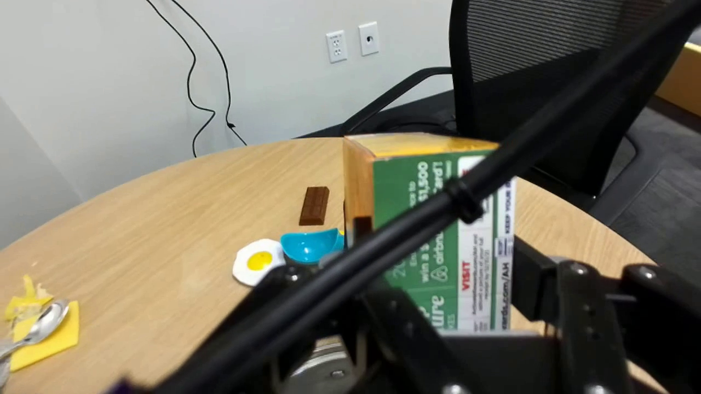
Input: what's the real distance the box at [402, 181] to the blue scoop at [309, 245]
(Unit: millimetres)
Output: roughly 347 mm
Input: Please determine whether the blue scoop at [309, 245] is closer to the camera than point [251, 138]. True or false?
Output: true
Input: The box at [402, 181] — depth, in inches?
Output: roughly 5.3 in
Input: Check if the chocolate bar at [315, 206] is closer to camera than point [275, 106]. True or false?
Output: true
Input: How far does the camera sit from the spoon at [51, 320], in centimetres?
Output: roughly 43.3 cm
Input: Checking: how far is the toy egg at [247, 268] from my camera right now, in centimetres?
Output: roughly 46.8 cm
